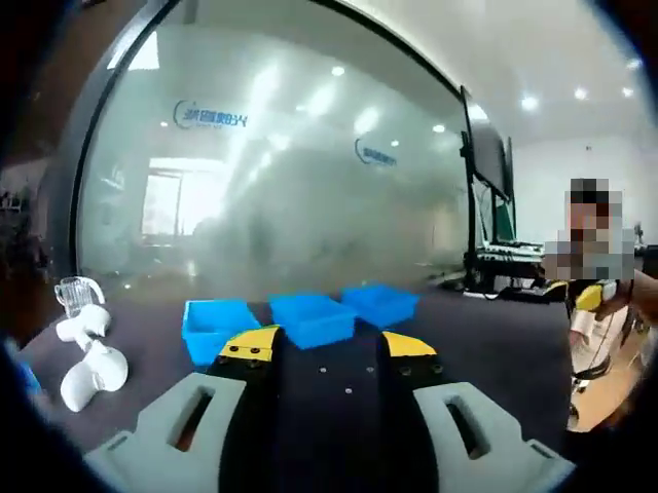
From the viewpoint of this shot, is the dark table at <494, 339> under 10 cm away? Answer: No
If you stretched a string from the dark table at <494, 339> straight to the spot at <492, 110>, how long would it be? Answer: The spot at <492, 110> lies at a distance from the dark table at <494, 339> of about 265.3 cm.
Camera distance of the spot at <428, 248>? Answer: In camera coordinates, the spot at <428, 248> has a depth of 106.3 cm.
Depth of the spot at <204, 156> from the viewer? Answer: The distance from the camera to the spot at <204, 156> is 48.2 cm.
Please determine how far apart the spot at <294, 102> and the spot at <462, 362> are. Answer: As the crow flies, the spot at <294, 102> to the spot at <462, 362> is 81.1 cm.
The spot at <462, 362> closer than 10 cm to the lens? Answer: No
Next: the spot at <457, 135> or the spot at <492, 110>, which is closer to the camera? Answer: Of the spot at <457, 135> and the spot at <492, 110>, the shallower in depth is the spot at <457, 135>.
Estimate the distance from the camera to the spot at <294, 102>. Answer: Seen from the camera, the spot at <294, 102> lies at a depth of 62.2 cm.
